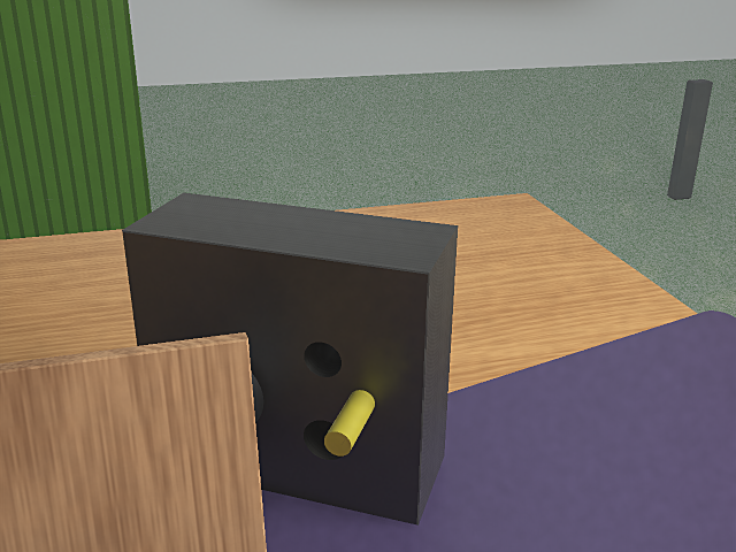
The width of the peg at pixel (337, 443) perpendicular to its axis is 1.0 cm.
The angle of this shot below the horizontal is 25°.
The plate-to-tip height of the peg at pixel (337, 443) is 2.6 cm.
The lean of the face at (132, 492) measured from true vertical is 11°.
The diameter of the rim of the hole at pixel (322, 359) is 1.4 cm.
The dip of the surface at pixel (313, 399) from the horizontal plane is 90°.
